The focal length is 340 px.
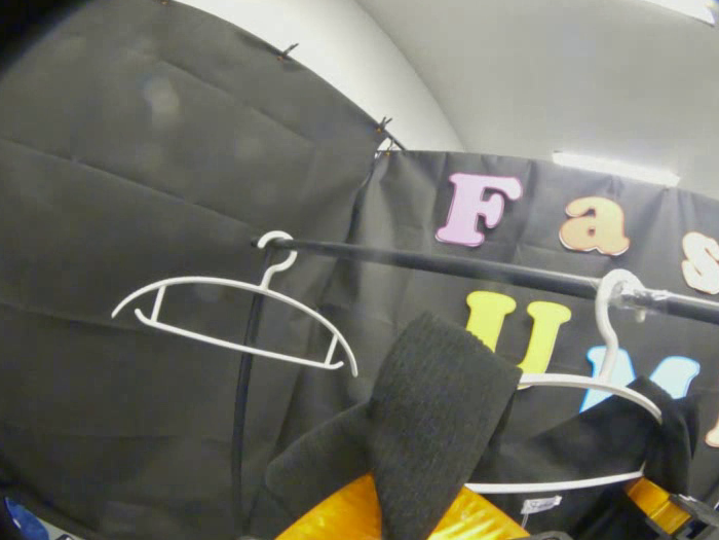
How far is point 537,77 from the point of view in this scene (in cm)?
179.4

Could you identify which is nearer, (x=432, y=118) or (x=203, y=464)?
(x=203, y=464)

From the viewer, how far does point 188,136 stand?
0.805 m

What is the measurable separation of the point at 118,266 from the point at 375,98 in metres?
1.838

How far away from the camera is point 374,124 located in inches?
57.37

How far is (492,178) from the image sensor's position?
1.135m

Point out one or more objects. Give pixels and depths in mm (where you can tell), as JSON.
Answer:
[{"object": "empty white hanger", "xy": [234, 311]}, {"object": "black knit sweater", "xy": [429, 429], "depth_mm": 104}, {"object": "black rail", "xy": [564, 284], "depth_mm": 217}]

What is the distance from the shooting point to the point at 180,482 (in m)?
0.731

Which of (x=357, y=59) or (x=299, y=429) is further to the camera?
(x=357, y=59)

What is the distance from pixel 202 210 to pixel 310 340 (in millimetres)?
614

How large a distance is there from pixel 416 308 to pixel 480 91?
234.2 centimetres

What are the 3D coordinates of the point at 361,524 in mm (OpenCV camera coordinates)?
(-3, 95, 78)

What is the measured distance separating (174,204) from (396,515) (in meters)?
0.944

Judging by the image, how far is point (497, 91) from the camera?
213.8 cm

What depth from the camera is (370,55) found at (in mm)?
1791

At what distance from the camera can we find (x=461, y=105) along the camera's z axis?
249.0 centimetres

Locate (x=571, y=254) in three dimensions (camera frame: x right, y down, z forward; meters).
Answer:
(0.633, -0.068, 0.839)

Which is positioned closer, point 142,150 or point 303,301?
point 142,150
